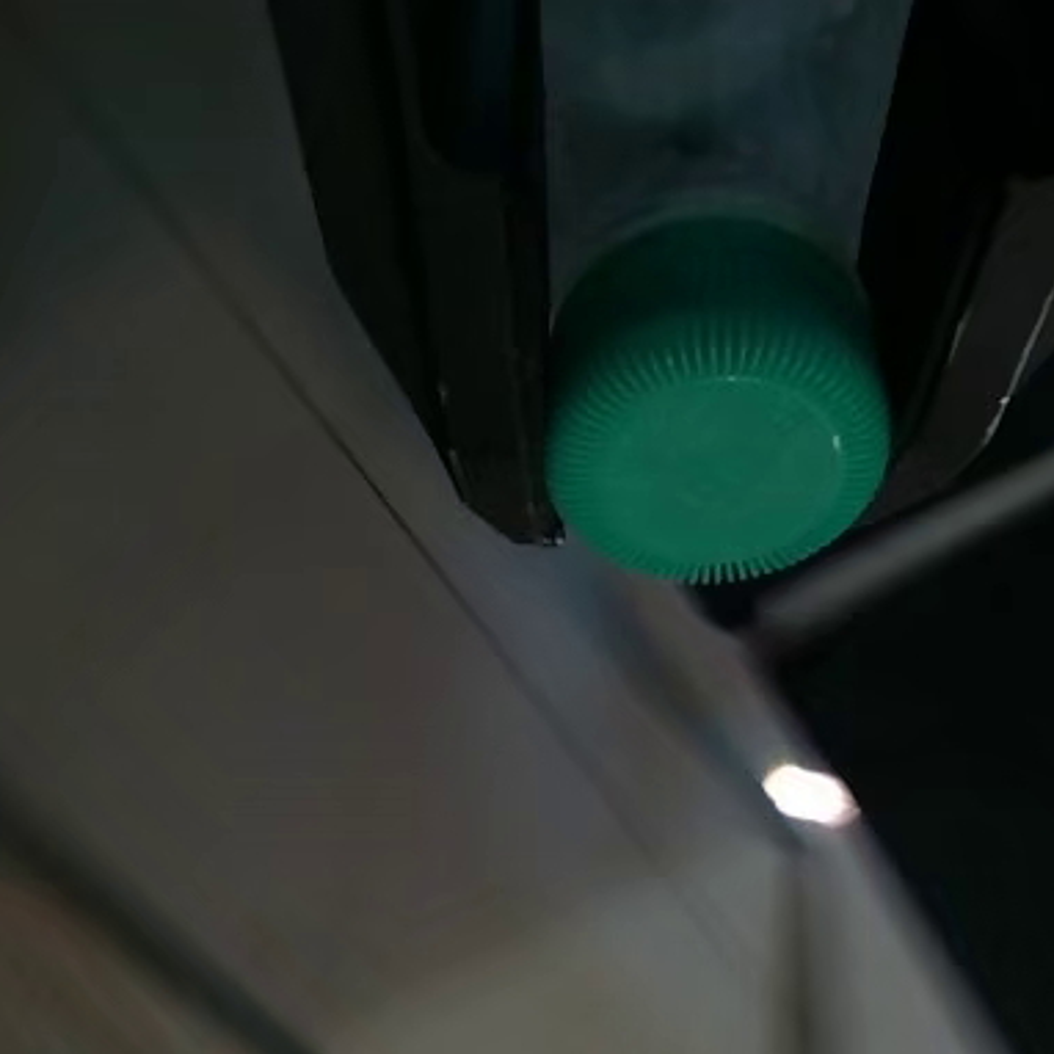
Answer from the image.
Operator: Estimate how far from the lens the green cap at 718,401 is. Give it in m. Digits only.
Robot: 0.07
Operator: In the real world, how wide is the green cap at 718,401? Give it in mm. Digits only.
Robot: 24
